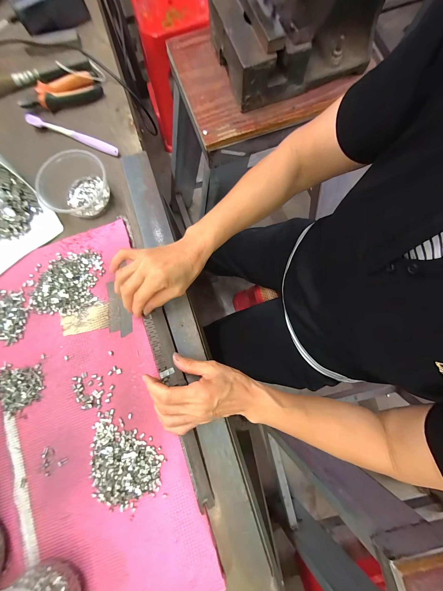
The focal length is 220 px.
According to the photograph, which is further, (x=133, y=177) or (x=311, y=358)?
(x=311, y=358)

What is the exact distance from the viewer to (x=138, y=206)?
0.376 m

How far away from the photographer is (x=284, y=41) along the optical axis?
1.225 ft

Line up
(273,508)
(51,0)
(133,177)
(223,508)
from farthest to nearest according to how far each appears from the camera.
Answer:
(273,508), (51,0), (133,177), (223,508)

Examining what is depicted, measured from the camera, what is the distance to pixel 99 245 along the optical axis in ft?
1.183

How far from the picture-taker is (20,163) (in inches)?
17.56

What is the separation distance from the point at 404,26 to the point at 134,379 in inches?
85.64

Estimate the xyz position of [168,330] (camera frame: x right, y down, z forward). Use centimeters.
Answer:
(-8.0, 5.3, 33.3)

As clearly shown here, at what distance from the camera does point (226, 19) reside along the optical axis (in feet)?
1.279

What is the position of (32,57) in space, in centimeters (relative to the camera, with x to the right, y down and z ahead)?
(-39.7, -49.9, 46.0)

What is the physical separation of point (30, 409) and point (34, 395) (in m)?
0.020

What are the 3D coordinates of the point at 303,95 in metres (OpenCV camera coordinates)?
(0.170, -0.416, 0.457)

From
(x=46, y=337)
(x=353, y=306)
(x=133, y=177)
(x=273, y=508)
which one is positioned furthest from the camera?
(x=273, y=508)

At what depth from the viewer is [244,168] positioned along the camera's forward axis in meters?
0.539

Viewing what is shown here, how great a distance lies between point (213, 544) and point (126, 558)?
0.370 ft

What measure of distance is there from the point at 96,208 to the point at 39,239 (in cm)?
11.2

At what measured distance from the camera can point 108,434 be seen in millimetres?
305

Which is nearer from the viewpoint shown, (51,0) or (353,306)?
(353,306)

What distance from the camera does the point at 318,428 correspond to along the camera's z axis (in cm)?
28.4

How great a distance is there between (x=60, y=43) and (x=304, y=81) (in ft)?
1.623

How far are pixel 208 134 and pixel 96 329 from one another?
429mm

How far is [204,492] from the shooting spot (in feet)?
0.951

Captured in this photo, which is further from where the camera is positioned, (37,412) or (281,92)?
(281,92)
